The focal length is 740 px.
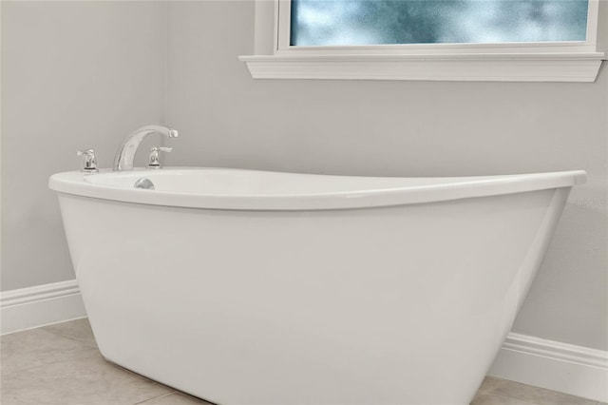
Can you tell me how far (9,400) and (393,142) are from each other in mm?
1322

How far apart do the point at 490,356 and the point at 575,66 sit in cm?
83

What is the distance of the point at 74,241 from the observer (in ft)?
6.73

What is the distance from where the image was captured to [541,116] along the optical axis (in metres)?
2.07

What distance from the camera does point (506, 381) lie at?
2117 mm

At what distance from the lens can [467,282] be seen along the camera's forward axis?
1.58 metres

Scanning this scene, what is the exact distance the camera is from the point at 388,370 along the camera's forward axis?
163cm

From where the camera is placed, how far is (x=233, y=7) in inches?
106

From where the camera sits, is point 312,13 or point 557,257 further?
point 312,13

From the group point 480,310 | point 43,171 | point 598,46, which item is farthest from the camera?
point 43,171

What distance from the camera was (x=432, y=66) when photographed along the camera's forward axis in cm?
223

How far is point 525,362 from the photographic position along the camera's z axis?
211 centimetres

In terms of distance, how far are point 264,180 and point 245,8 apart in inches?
27.0

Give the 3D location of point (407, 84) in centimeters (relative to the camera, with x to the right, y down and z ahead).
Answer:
(32, -37, 230)

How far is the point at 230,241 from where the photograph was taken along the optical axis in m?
1.65

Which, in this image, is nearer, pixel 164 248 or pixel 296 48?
pixel 164 248

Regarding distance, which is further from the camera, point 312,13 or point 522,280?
point 312,13

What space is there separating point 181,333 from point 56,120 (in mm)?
1048

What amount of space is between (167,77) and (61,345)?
3.71 ft

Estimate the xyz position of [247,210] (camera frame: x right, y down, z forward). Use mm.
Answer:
(-122, 17, 1601)

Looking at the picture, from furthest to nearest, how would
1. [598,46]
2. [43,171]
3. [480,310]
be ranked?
1. [43,171]
2. [598,46]
3. [480,310]

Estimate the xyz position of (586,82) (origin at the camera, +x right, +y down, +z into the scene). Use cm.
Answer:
(76, -32, 200)

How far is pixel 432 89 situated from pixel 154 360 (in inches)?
44.6
